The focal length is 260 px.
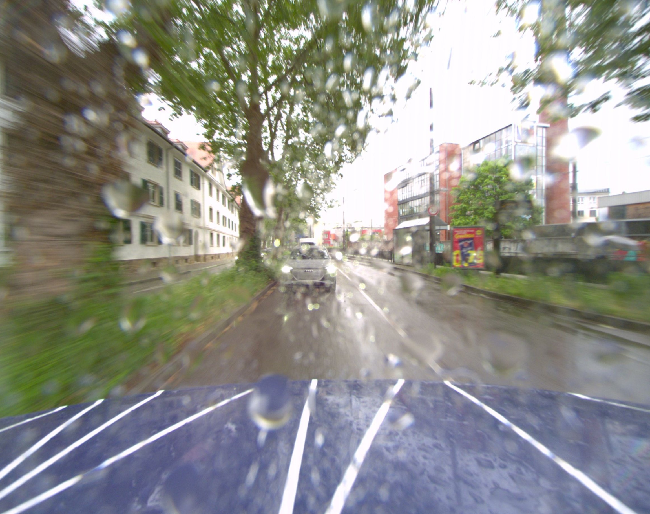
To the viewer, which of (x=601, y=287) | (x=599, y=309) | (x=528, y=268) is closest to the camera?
(x=599, y=309)

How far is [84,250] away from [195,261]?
24236mm

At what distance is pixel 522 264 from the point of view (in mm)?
9965

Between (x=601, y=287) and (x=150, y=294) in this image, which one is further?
(x=601, y=287)

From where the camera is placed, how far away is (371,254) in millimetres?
25544

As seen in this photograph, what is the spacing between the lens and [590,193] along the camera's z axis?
73921 millimetres

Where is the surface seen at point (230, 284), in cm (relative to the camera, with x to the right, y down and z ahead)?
(-303, 88, 808)

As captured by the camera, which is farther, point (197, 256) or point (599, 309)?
point (197, 256)

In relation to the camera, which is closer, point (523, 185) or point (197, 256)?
point (197, 256)

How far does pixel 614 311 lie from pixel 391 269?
1260 cm

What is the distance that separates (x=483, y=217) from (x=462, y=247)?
2542 centimetres

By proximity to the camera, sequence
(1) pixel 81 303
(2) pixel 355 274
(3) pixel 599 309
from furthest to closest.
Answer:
(2) pixel 355 274, (3) pixel 599 309, (1) pixel 81 303

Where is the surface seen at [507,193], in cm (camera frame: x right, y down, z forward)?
(2172, -766, 3151)

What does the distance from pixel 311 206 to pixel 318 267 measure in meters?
19.9

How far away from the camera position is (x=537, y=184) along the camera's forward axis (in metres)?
35.0

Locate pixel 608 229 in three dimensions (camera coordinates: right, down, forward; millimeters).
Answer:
(16036, -1559, 15222)

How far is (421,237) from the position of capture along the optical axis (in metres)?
16.2

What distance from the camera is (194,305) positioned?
606cm

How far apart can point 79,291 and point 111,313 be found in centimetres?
55

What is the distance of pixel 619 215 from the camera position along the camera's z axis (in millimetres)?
20884

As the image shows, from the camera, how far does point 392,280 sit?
12.6 m

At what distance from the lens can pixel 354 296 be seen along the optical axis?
8.90 meters

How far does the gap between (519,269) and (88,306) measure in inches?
491
